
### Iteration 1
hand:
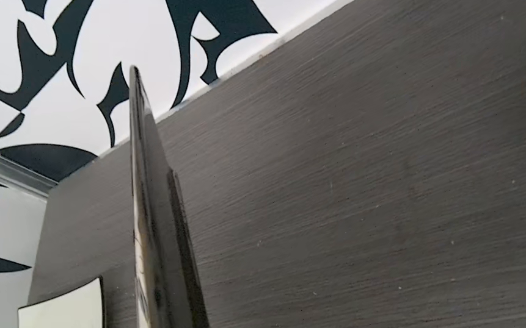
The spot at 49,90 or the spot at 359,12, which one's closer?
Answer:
spot at 359,12
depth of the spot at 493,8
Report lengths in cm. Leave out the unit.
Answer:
34
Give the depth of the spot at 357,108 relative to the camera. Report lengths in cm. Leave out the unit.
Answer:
38

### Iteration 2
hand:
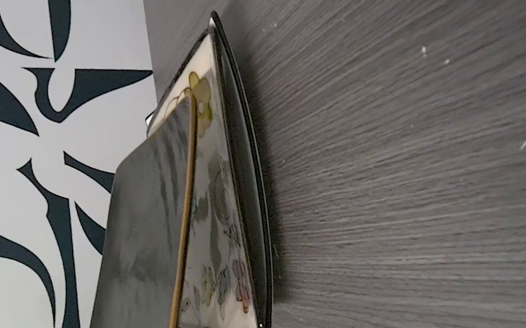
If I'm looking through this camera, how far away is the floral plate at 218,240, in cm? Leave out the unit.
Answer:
33
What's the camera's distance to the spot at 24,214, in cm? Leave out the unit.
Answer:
49

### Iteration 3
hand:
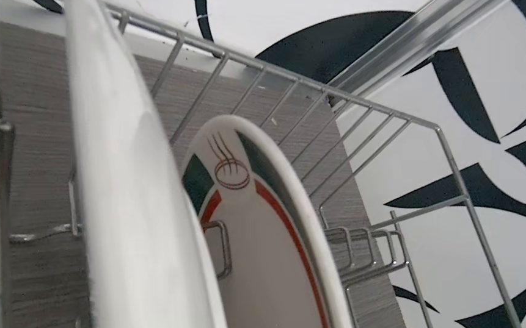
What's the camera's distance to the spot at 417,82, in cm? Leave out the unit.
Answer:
51
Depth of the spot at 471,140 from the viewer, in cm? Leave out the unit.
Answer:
47

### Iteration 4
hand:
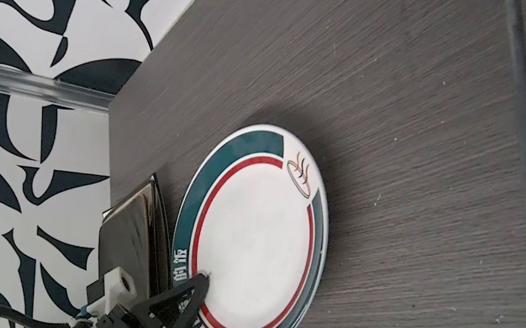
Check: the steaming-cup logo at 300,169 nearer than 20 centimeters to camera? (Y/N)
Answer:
N.
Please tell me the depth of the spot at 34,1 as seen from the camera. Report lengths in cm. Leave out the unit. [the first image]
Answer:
47
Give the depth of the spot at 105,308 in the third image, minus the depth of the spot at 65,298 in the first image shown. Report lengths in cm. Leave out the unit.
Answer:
-45
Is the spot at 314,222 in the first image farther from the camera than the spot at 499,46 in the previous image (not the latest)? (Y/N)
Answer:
N.
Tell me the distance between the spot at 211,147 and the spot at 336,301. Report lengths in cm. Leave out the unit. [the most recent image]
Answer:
25
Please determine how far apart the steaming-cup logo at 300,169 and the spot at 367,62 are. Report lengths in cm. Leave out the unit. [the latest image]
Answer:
9
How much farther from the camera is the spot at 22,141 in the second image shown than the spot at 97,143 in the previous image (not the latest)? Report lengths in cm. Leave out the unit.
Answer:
43
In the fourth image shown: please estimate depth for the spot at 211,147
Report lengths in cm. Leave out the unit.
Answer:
50
